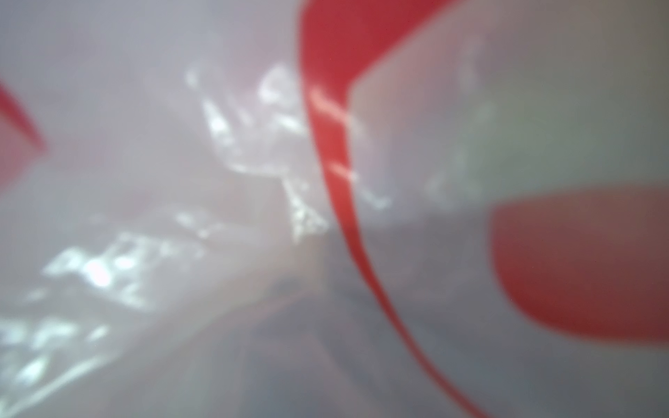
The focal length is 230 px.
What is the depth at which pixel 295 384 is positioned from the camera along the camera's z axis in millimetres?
66

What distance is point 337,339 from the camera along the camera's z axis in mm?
96

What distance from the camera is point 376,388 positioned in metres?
0.081

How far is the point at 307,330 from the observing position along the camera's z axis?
10.0 centimetres

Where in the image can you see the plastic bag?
(145, 163)

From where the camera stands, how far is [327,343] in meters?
0.095
